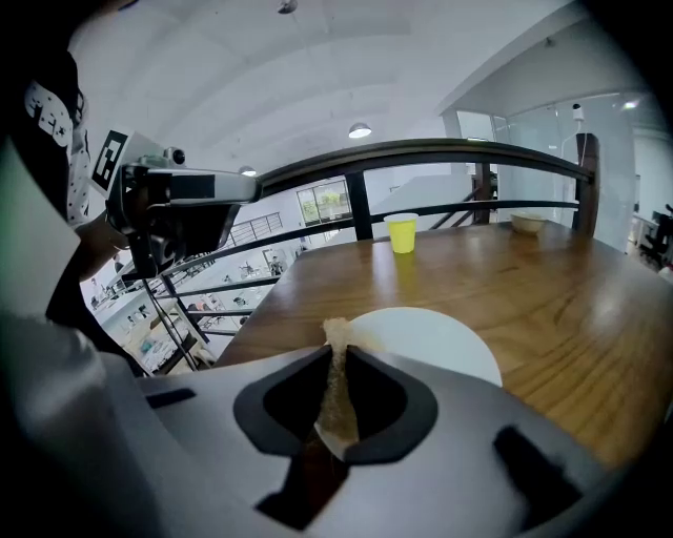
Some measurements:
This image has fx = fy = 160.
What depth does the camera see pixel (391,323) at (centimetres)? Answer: 15.6 centimetres
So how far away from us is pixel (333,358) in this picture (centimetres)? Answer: 10.4 centimetres
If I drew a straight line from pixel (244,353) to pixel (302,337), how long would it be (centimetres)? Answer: 7.7 centimetres
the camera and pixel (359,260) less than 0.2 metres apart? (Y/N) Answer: N
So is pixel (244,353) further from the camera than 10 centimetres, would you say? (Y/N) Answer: Y
